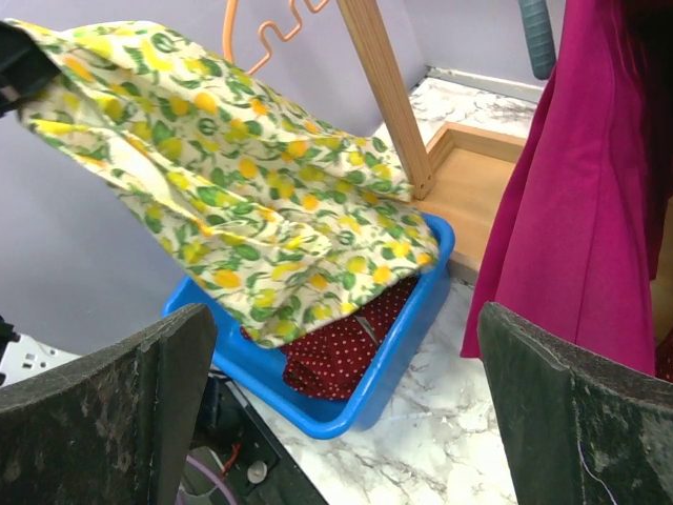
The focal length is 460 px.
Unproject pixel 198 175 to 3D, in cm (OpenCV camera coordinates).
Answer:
(-13.0, -7.3, 43.7)

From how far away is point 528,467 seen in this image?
103mm

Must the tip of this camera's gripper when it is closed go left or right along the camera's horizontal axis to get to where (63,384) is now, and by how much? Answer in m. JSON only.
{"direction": "left", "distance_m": 0.052}

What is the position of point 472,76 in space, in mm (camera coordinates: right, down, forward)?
(278, -358, 913)

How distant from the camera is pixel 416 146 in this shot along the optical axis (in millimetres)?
717

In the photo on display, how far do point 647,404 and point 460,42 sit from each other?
94.7 cm

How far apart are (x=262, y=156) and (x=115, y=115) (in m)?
0.131

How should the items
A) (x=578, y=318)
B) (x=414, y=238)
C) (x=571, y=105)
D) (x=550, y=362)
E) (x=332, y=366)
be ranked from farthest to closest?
(x=332, y=366), (x=414, y=238), (x=578, y=318), (x=571, y=105), (x=550, y=362)

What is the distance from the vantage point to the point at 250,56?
2.515ft

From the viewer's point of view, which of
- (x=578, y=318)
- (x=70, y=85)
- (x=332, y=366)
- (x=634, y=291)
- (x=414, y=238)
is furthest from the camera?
(x=332, y=366)

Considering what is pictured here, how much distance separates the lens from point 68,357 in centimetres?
52.6

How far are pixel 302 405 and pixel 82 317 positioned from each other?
428mm

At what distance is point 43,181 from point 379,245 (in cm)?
49.1

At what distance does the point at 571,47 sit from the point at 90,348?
853 millimetres

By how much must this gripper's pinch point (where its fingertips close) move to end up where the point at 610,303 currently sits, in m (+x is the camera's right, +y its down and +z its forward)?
(0.163, 0.011, 0.117)

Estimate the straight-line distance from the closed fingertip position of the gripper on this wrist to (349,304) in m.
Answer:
0.364

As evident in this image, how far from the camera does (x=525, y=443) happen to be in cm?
10.5

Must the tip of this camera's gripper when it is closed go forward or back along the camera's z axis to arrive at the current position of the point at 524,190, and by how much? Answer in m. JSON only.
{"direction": "forward", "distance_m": 0.138}

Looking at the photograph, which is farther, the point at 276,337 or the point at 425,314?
the point at 425,314

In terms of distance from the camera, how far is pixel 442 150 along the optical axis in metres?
0.791

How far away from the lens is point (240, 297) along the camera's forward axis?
438 mm

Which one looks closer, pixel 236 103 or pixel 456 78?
pixel 236 103

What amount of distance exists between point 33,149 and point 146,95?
13.56 inches

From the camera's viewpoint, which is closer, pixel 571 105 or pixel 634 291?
pixel 571 105

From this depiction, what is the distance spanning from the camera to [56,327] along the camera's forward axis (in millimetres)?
762

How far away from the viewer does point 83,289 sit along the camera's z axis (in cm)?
76.1

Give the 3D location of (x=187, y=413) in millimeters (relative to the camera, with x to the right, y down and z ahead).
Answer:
(-42, 45, 129)
